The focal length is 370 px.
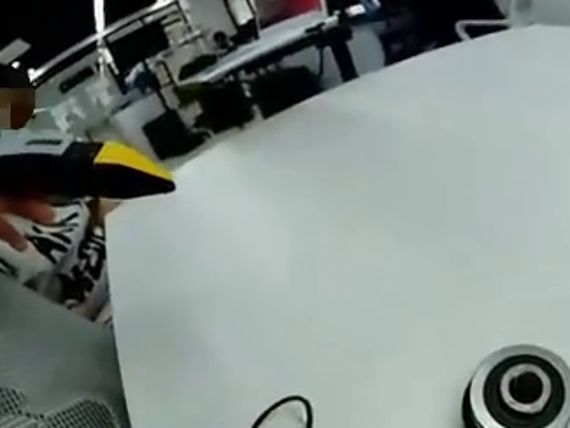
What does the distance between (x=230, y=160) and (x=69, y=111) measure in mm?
4877

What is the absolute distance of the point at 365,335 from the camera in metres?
0.167

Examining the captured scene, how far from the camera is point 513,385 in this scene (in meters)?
0.100

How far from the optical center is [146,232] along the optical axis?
369 mm

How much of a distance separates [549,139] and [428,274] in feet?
0.635

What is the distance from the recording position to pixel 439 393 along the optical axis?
0.418ft

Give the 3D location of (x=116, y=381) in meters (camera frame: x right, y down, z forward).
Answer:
(-0.116, 0.109, 0.214)

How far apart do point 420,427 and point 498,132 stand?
274mm

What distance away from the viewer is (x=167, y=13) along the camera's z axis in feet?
14.056

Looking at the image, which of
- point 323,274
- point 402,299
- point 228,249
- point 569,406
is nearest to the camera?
point 569,406

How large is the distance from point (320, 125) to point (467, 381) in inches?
14.43

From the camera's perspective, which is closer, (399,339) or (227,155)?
(399,339)

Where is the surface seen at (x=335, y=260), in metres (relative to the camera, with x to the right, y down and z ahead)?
(0.031, 0.028, 0.222)

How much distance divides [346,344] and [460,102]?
33.1 centimetres

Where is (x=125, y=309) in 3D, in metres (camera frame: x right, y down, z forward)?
(-0.124, 0.071, 0.261)

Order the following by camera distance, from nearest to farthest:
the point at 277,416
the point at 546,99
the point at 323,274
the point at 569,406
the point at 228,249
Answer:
the point at 569,406
the point at 277,416
the point at 323,274
the point at 228,249
the point at 546,99

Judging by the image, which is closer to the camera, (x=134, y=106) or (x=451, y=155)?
(x=451, y=155)

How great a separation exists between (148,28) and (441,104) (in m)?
3.325

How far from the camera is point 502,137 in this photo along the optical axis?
0.281 m

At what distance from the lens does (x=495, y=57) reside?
1.707 ft

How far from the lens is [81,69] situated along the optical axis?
13.645 feet

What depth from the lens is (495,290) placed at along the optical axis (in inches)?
6.26

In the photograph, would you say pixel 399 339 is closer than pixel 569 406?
No
